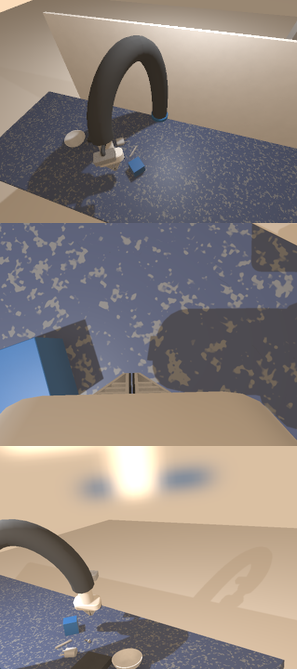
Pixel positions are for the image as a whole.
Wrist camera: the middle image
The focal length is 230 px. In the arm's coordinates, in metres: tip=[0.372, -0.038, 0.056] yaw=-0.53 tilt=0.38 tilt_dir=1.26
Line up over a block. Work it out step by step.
Block: pixel (19, 376)
Where the gripper would land: (137, 366)
Gap right in the picture ≈ -0.075 m
Gap up in the picture ≈ 0.000 m
Picture right, in the arm's axes = (cos(yaw), sin(yaw)) = (cos(-0.53), sin(-0.53)) = (0.863, -0.506)
Picture up, in the arm's axes = (-sin(yaw), cos(yaw)) = (0.506, 0.863)
Move = gap right × picture right + gap up × picture up = -0.075 × (0.863, -0.506) + 0.000 × (0.506, 0.863) = (-0.065, 0.038) m
New position = tip + move = (0.372, -0.038) + (-0.065, 0.038) = (0.307, 0.000) m
Distance to move = √((-0.065)² + 0.038²) = 0.075 m
Lined up before the move (within 0.02 m)? 0.075 ≥ 0.02, so no
